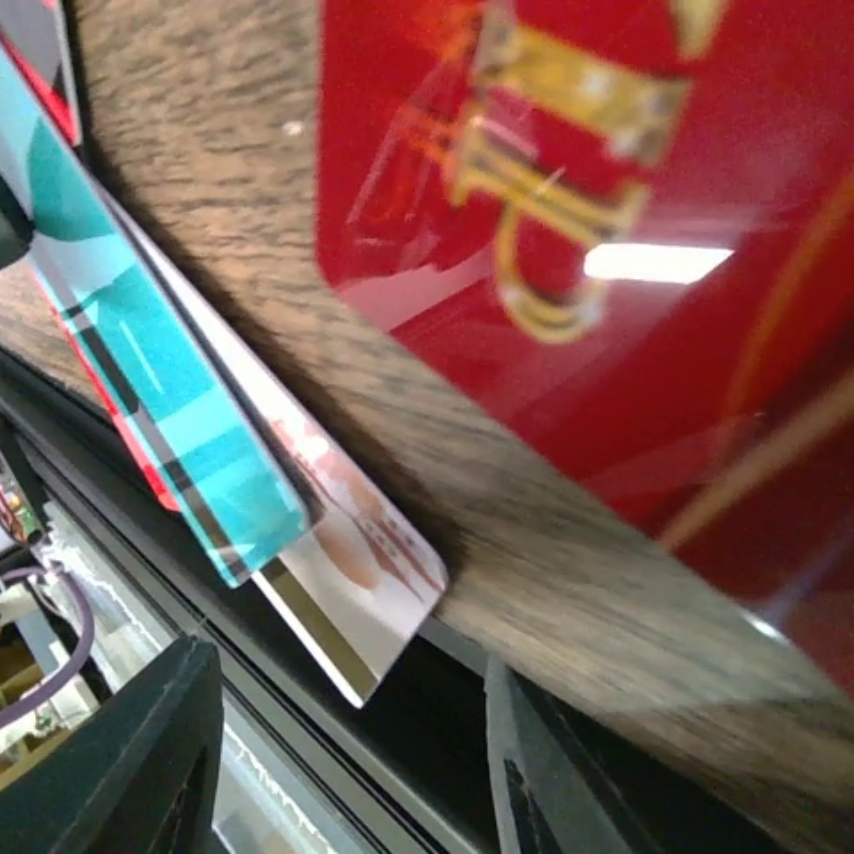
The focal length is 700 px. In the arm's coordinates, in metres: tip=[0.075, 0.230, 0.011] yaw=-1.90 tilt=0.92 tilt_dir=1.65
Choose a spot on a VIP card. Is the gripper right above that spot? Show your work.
VIP card: at (614, 232)
Where the gripper would land: (363, 670)
Error right in the image: about 0.017 m
Error up in the image: about 0.073 m
Image right, in the arm's axes = (cos(yaw), sin(yaw)) = (cos(-1.90), sin(-1.90)) = (-0.323, -0.946)
Image up, in the arm's axes = (-sin(yaw), cos(yaw)) = (0.946, -0.323)
Move = error right * image right + error up * image up = 0.017 * (-0.323, -0.946) + 0.073 * (0.946, -0.323) = (0.064, -0.040) m
Target = tip + move = (0.075, 0.230) + (0.064, -0.040) = (0.139, 0.190) m
Distance to move = sqrt(0.064^2 + (-0.040)^2) = 0.075 m
Lined up (within 0.02 m)? 0.075 >= 0.02, so no
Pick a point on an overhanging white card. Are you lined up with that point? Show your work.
Overhanging white card: at (353, 573)
Where the gripper would land: (363, 670)
Error right in the image: about -0.003 m
Error up in the image: about 0.019 m
Image right, in the arm's axes = (cos(yaw), sin(yaw)) = (cos(-1.90), sin(-1.90)) = (-0.323, -0.946)
Image up, in the arm's axes = (-sin(yaw), cos(yaw)) = (0.946, -0.323)
Move = error right * image right + error up * image up = -0.003 * (-0.323, -0.946) + 0.019 * (0.946, -0.323) = (0.019, -0.003) m
Target = tip + move = (0.075, 0.230) + (0.019, -0.003) = (0.094, 0.227) m
Distance to move = sqrt(0.019^2 + (-0.003)^2) = 0.019 m
Lined up (within 0.02 m)? 0.019 < 0.02, so yes
